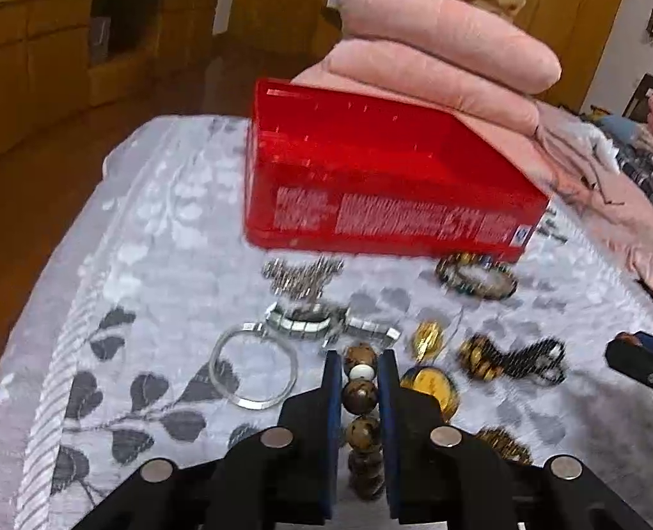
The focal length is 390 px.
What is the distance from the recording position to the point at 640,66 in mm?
1988

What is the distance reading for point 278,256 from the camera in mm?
273

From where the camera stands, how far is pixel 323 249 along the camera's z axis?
11.13 inches

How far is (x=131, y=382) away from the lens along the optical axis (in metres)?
0.17

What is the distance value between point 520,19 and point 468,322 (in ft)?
11.49

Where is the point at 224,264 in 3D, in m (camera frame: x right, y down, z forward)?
(-0.068, 0.000, 0.253)

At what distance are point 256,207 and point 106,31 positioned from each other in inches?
74.96

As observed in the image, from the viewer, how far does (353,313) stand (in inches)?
9.56

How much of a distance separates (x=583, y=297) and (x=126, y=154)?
46.8cm

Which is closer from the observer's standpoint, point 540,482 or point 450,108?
point 540,482

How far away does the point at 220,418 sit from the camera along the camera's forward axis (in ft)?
0.56

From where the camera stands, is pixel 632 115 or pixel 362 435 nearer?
pixel 362 435

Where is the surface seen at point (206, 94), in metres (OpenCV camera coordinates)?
(-0.696, -0.960, 2.008)

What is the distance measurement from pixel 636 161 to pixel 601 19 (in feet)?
8.59

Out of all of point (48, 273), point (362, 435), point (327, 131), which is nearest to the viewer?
point (362, 435)

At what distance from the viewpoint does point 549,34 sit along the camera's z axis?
2.58 meters

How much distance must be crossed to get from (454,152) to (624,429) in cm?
36.8

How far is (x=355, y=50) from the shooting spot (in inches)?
37.20

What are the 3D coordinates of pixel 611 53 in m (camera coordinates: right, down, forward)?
(2.449, -1.870, 2.394)

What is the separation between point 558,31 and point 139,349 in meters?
3.77

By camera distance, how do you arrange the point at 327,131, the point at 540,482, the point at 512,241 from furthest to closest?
the point at 327,131, the point at 512,241, the point at 540,482

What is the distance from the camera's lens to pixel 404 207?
0.27 m

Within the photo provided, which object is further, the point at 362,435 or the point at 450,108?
the point at 450,108
